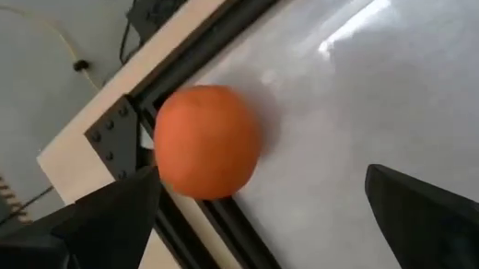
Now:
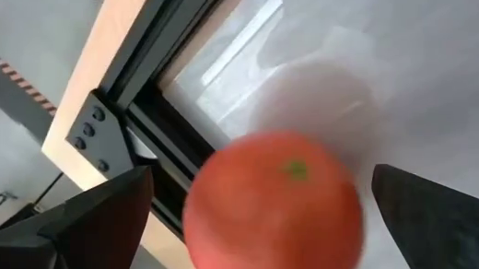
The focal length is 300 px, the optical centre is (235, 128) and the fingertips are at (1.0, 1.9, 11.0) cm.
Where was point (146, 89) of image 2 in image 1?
[164, 95]
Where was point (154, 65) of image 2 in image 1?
[176, 79]
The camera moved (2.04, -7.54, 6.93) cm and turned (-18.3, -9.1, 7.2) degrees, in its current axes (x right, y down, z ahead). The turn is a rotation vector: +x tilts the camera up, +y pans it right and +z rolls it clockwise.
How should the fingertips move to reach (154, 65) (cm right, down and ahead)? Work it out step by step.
In image 1: (176, 79)
Lens distortion: small
Without the rotation = (176, 79) rotated by (18.3, 9.1, -7.2) degrees = (208, -20)
Shift in y = -20 − 65 = -85 px
Pixels from centre = -20 − 128 = -148 px
Depth = (focal length × move down − pixels from centre × move ahead) ÷ shift = (300 × (-7.54) − (-148) × 6.93) ÷ (-85) = (-2262 − (-1025.64)) ÷ (-85) = -1236.36 ÷ (-85) = 14.5 cm
Right of the camera = (x − centre x) × depth ÷ focal length = (154 − 235) × 14.5 ÷ 300 = -3.9 cm
Down from the camera = (y − centre y) × depth ÷ focal length = (65 − 128) × 14.5 ÷ 300 = -3.0 cm
Offset = (right, down, depth) − fingertips = (-3.9, -3.0, 14.5) − (1.0, 1.9, 11.0) = (-4.9, -4.9, 3.5) cm
If I closed now, would that point be between the fingertips? no
